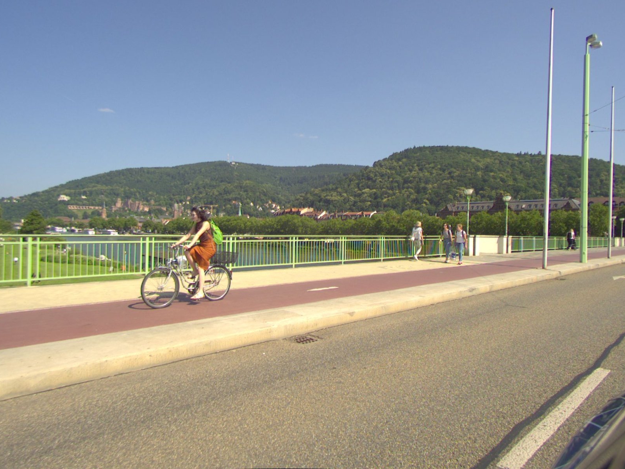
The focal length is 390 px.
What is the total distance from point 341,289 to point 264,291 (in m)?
1.78

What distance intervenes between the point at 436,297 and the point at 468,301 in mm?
829

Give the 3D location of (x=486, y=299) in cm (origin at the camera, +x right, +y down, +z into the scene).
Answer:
(398, 144, 921)

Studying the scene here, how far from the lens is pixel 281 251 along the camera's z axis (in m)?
12.4

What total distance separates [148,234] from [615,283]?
14055mm

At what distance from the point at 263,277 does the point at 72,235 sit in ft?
15.0

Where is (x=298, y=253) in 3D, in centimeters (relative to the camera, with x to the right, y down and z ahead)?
(-48, 62, 1299)

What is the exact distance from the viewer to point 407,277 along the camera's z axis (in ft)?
36.5

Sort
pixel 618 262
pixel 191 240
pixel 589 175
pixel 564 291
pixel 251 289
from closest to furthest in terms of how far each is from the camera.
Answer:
pixel 191 240
pixel 251 289
pixel 564 291
pixel 589 175
pixel 618 262

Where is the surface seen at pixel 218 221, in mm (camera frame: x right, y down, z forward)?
(-1709, -219, 6956)

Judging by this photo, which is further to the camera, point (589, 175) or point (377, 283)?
point (589, 175)

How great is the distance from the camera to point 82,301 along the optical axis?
6474mm

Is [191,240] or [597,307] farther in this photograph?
[597,307]

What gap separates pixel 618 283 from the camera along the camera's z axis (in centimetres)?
1275

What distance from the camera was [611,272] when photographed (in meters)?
16.7

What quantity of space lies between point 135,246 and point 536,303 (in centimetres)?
922

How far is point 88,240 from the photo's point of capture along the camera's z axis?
8.40 m

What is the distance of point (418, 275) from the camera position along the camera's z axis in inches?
466

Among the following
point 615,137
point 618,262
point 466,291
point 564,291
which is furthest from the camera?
point 615,137

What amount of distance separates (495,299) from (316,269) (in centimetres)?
508

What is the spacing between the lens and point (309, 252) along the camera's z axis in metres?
13.3

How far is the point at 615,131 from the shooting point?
2413cm

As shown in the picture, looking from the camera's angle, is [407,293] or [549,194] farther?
[549,194]
